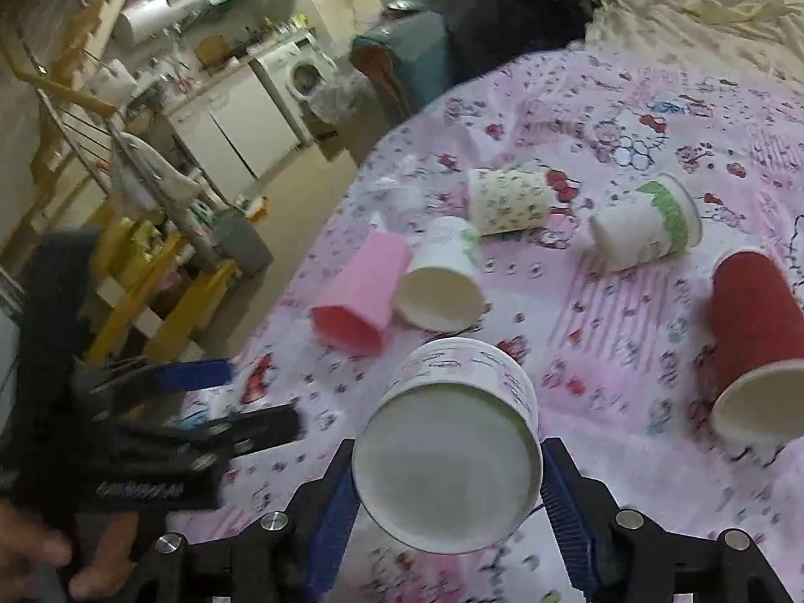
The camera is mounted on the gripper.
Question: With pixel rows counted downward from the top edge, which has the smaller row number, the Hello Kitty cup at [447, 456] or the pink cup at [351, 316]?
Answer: the pink cup

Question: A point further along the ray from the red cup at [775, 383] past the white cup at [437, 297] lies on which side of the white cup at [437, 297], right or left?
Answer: left

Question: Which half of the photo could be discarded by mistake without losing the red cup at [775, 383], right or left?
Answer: left

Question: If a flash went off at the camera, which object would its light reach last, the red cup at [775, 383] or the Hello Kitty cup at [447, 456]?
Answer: the red cup

